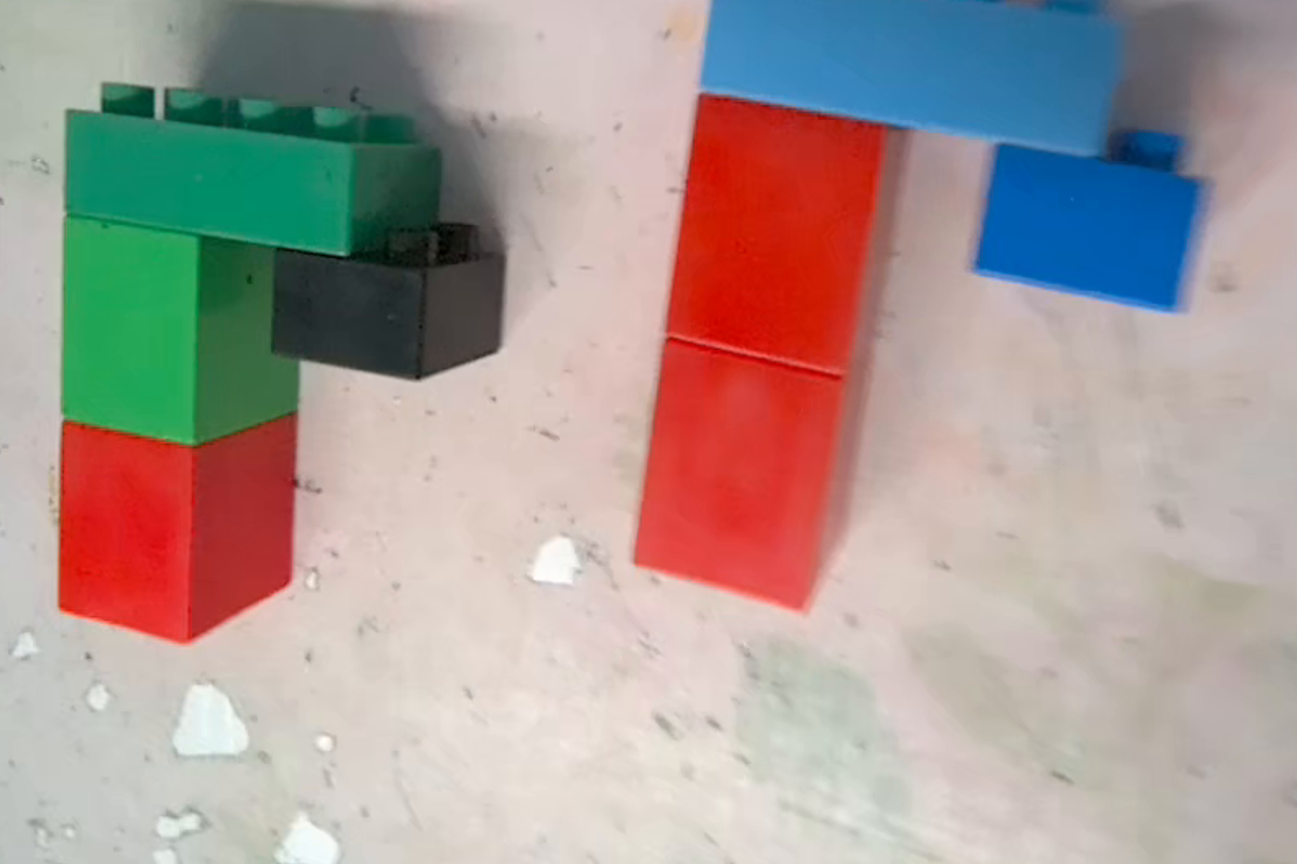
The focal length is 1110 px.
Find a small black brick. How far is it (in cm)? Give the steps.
Position in the image: (375, 316)
Edge pixels: (274, 301), (503, 301)
Apparent size = 503 - 274 = 229 px
Actual size ≈ 4.3 cm
Distance = focal length × actual size / apparent size = 1110 × 4.3 / 229 = 20.8 cm
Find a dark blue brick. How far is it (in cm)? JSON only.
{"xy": [1087, 230], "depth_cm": 17.0}
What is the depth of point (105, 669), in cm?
27.4
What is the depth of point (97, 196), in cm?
22.1
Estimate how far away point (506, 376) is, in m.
0.237
